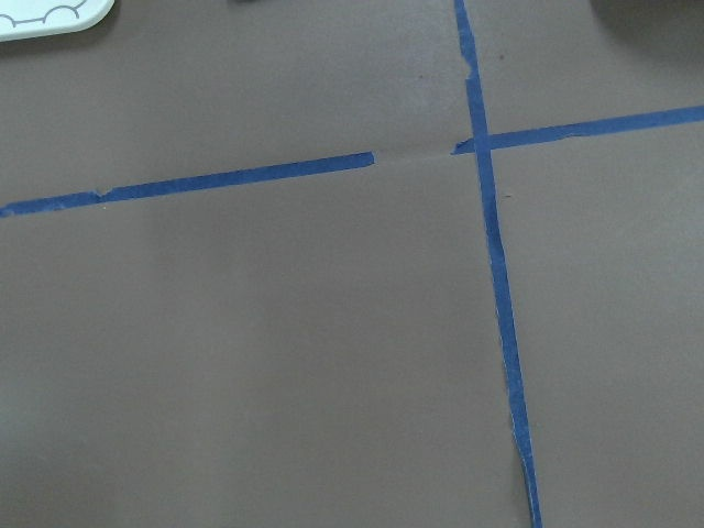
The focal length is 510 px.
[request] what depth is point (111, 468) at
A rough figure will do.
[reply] 34 cm
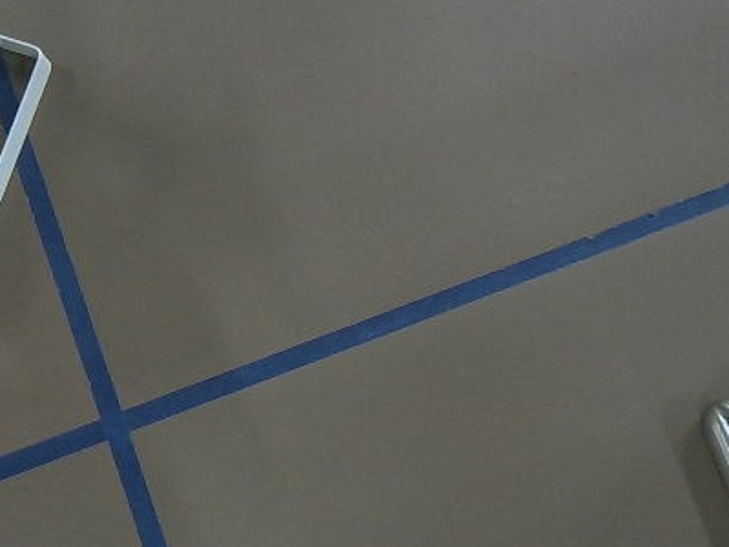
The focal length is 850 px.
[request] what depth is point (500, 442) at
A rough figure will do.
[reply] 38 cm
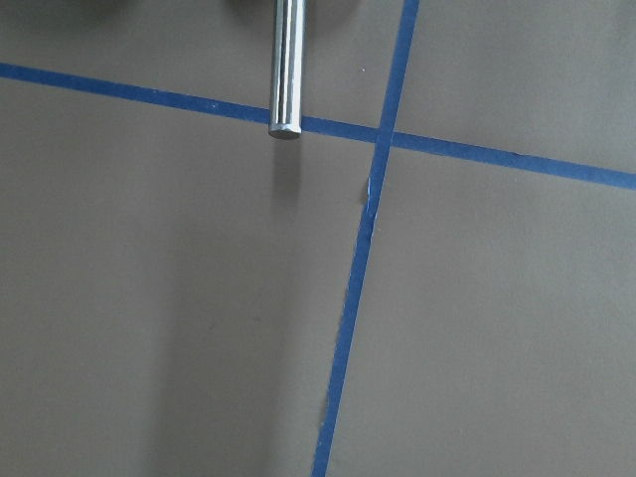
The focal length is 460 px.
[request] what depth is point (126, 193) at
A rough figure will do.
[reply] 32 cm
